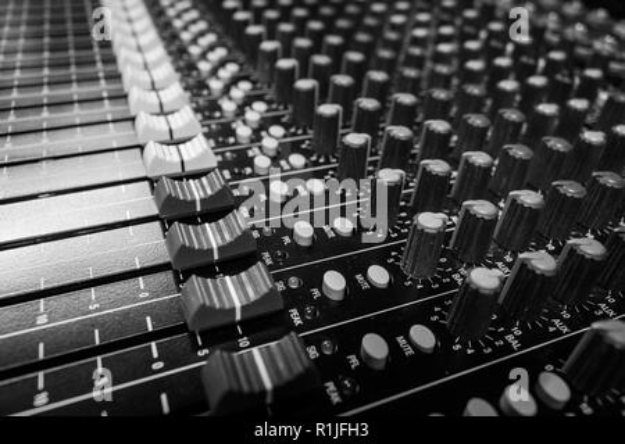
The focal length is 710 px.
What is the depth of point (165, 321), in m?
0.151
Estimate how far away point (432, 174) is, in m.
0.179
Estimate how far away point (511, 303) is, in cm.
15.6
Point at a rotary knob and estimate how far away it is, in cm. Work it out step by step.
Position in the image: (475, 304)
Edge pixels: (460, 337), (490, 269)
Size in pixels = sqrt((490 - 460)^2 + (337 - 269)^2) = 74 px
Real size ≈ 1.6 cm
Depth = focal length * real size / size in pixels = 710 * 1.6 / 74 = 15.4 cm
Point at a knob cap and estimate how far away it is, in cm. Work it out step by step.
Position in the image: (259, 375)
Edge pixels: (204, 387), (313, 364)
Size in pixels = sqrt((313 - 204)^2 + (387 - 364)^2) = 111 px
Real size ≈ 2.1 cm
Depth = focal length * real size / size in pixels = 710 * 2.1 / 111 = 13.4 cm
